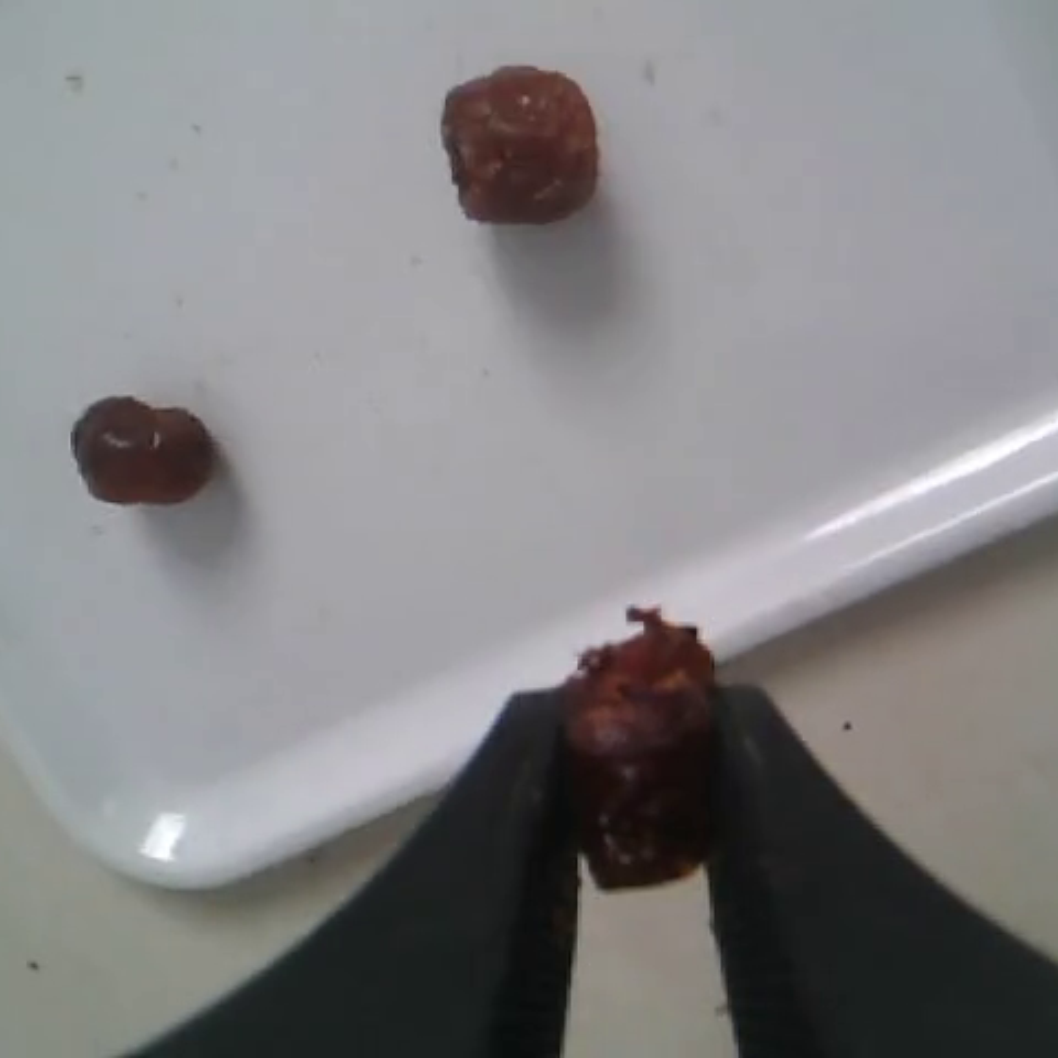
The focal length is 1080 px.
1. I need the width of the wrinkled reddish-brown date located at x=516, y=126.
0.025 m
